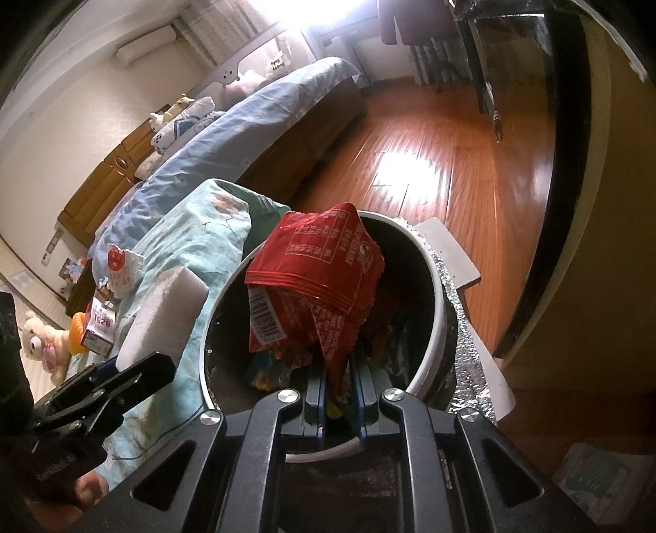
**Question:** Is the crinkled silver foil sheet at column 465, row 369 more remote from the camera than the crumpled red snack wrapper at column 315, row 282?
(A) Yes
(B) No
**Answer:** (A)

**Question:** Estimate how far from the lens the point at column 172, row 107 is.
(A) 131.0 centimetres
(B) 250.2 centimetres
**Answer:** (A)

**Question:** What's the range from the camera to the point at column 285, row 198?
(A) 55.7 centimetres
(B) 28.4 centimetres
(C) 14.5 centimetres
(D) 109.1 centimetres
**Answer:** (D)

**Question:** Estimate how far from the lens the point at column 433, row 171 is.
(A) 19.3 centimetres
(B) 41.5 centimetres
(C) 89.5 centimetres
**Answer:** (C)

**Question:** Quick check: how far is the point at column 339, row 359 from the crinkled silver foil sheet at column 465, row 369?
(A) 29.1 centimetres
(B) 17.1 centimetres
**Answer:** (A)

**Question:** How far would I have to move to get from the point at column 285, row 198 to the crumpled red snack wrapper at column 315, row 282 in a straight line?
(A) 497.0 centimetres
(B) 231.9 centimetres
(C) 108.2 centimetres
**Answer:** (C)

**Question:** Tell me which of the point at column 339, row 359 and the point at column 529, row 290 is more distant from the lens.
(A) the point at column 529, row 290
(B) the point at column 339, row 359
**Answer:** (A)

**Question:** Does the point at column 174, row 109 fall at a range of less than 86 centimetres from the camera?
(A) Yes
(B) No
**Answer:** (B)

